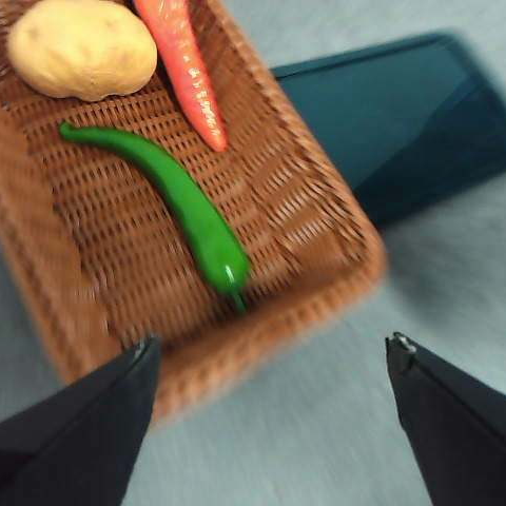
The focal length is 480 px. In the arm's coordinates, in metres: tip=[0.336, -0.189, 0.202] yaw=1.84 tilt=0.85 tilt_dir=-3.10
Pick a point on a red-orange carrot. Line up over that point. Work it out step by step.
Red-orange carrot: at (189, 74)
Going straight down, the gripper lands at: (203, 430)
Offset right in the image: about -0.031 m
Offset up in the image: about 0.234 m
Image right, in the arm's axes = (cos(yaw), sin(yaw)) = (cos(1.84), sin(1.84)) = (-0.266, 0.964)
Image up, in the arm's axes = (-sin(yaw), cos(yaw)) = (-0.964, -0.266)
Move = offset right * image right + offset up * image up = -0.031 * (-0.266, 0.964) + 0.234 * (-0.964, -0.266) = (-0.217, -0.092) m
Target = tip + move = (0.336, -0.189) + (-0.217, -0.092) = (0.119, -0.281) m
Length of the move = sqrt((-0.217)^2 + (-0.092)^2) = 0.236 m
Lined up before the move (within 0.02 m)? 0.236 >= 0.02, so no
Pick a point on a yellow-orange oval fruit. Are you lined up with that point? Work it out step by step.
Yellow-orange oval fruit: at (84, 47)
Going straight down, the gripper lands at: (203, 430)
Offset right in the image: about -0.097 m
Offset up in the image: about 0.221 m
Image right, in the arm's axes = (cos(yaw), sin(yaw)) = (cos(1.84), sin(1.84)) = (-0.266, 0.964)
Image up, in the arm's axes = (-sin(yaw), cos(yaw)) = (-0.964, -0.266)
Move = offset right * image right + offset up * image up = -0.097 * (-0.266, 0.964) + 0.221 * (-0.964, -0.266) = (-0.187, -0.152) m
Target = tip + move = (0.336, -0.189) + (-0.187, -0.152) = (0.149, -0.341) m
Length of the move = sqrt((-0.187)^2 + (-0.152)^2) = 0.241 m
Lined up (within 0.02 m)? 0.241 >= 0.02, so no
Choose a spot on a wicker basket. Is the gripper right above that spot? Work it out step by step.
Wicker basket: at (24, 242)
Going straight down, the gripper lands at: (203, 430)
Offset right in the image: about -0.104 m
Offset up in the image: about 0.082 m
Image right, in the arm's axes = (cos(yaw), sin(yaw)) = (cos(1.84), sin(1.84)) = (-0.266, 0.964)
Image up, in the arm's axes = (-sin(yaw), cos(yaw)) = (-0.964, -0.266)
Move = offset right * image right + offset up * image up = -0.104 * (-0.266, 0.964) + 0.082 * (-0.964, -0.266) = (-0.051, -0.122) m
Target = tip + move = (0.336, -0.189) + (-0.051, -0.122) = (0.285, -0.311) m
Length of the move = sqrt((-0.051)^2 + (-0.122)^2) = 0.132 m
Lined up (within 0.02 m)? 0.132 >= 0.02, so no
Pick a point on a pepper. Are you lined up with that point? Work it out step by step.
Pepper: at (185, 205)
Going straight down, the gripper lands at: (203, 430)
Offset right in the image: about -0.025 m
Offset up in the image: about 0.131 m
Image right, in the arm's axes = (cos(yaw), sin(yaw)) = (cos(1.84), sin(1.84)) = (-0.266, 0.964)
Image up, in the arm's axes = (-sin(yaw), cos(yaw)) = (-0.964, -0.266)
Move = offset right * image right + offset up * image up = -0.025 * (-0.266, 0.964) + 0.131 * (-0.964, -0.266) = (-0.120, -0.059) m
Target = tip + move = (0.336, -0.189) + (-0.120, -0.059) = (0.216, -0.248) m
Length of the move = sqrt((-0.120)^2 + (-0.059)^2) = 0.134 m
Lined up (within 0.02 m)? 0.134 >= 0.02, so no
